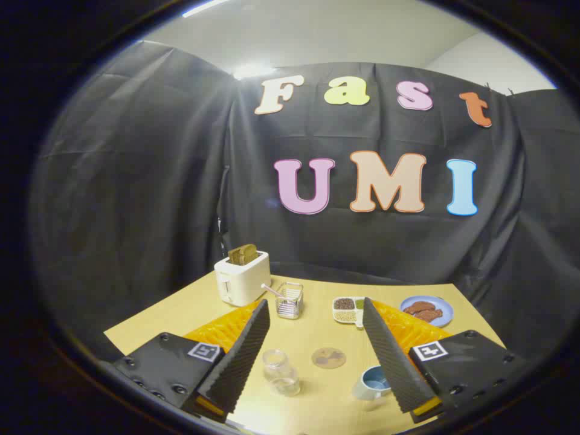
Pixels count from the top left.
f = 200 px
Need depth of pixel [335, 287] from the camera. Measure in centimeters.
67.9 cm

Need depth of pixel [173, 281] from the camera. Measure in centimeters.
79.8 cm

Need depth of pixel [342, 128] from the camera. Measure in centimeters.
78.1 cm

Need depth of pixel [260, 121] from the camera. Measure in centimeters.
91.8 cm

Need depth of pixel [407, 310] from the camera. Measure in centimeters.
46.4 cm

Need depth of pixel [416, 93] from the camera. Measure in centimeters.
63.6 cm

